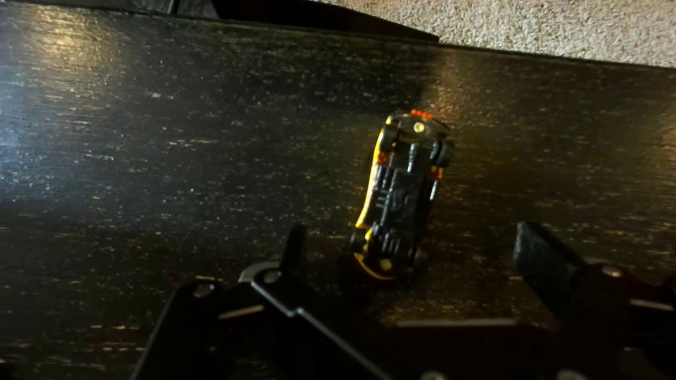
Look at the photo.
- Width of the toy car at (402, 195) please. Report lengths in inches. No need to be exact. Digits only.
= 1
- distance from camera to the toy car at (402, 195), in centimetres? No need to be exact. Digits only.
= 16
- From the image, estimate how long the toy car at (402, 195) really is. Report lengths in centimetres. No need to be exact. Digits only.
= 7
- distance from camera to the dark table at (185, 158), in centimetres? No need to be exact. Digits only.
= 18
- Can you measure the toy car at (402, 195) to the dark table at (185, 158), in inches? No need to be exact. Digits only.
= 4
